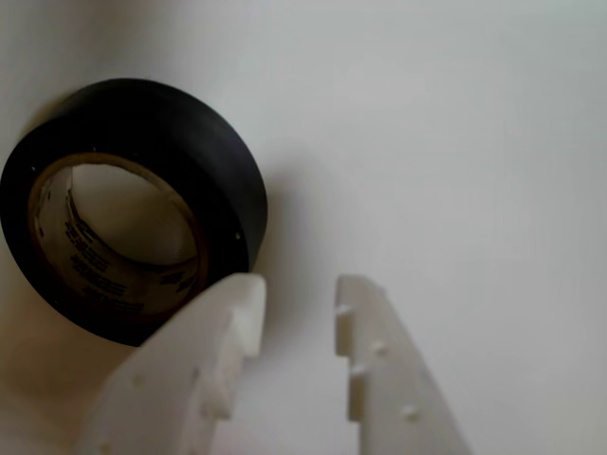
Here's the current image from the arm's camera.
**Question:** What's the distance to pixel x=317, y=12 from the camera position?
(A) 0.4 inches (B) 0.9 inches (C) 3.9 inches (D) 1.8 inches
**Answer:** (C)

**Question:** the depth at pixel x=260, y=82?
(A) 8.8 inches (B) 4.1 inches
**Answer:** (B)

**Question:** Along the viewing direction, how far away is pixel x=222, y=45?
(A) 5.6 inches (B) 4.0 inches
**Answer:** (B)

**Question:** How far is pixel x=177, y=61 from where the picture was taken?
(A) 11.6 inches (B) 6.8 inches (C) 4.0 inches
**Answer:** (C)

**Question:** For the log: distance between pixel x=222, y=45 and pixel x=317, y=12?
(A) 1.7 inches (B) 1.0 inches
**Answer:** (A)

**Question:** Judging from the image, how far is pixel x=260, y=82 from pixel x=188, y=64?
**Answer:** 1.3 inches

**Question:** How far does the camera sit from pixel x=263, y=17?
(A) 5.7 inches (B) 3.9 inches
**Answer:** (B)

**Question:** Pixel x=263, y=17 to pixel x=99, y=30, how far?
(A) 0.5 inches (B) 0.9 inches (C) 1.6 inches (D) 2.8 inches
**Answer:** (D)

